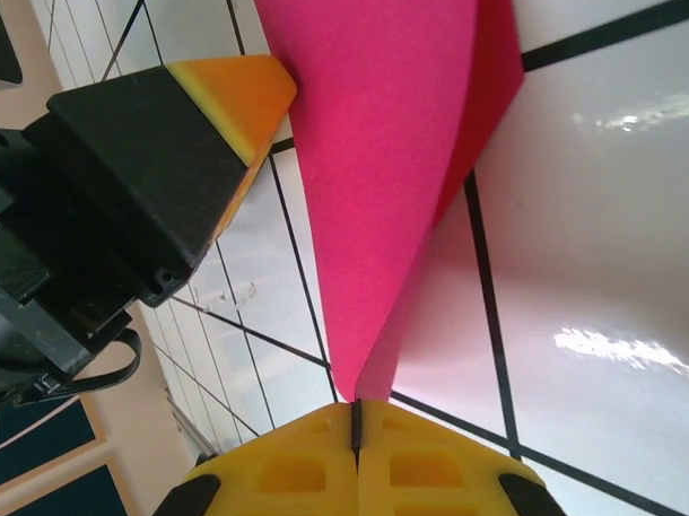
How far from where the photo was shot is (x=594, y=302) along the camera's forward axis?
0.095 meters

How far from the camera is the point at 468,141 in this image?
0.105 meters

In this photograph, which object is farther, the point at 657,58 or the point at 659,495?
the point at 659,495

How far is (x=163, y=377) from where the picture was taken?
70.1cm

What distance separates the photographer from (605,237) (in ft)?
0.291

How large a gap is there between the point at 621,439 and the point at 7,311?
153 mm

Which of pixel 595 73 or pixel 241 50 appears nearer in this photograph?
pixel 595 73

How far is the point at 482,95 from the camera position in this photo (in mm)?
98

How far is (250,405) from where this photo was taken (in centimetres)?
33.8

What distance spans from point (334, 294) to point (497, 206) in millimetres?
80

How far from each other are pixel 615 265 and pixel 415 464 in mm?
57

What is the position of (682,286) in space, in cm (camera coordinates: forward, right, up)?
(8.0, 6.2, -0.5)

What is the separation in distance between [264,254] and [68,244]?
0.352 feet

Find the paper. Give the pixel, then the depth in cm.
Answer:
(371, 156), 13.1 cm

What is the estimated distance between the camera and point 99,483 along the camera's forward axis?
2.167 ft

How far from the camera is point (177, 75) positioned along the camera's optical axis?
0.126 meters

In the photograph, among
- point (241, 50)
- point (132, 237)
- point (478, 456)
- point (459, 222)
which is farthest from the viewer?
point (241, 50)

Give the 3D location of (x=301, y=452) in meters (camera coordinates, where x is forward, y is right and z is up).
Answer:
(0.070, -0.007, -0.031)
